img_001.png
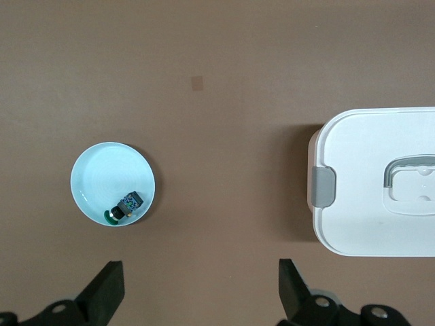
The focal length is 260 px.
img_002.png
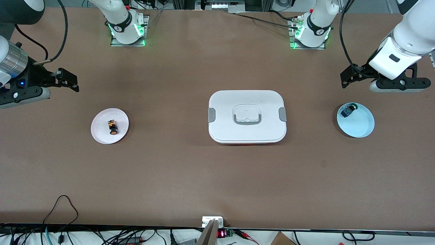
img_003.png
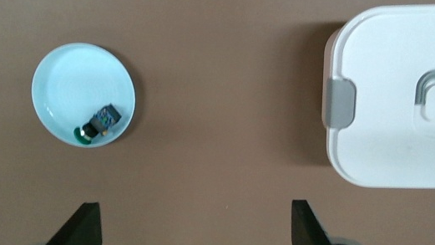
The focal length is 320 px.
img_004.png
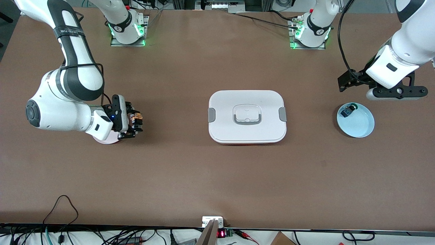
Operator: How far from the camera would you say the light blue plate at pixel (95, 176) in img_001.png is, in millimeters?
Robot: 579 mm
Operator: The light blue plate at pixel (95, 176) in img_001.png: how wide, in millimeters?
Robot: 189 mm
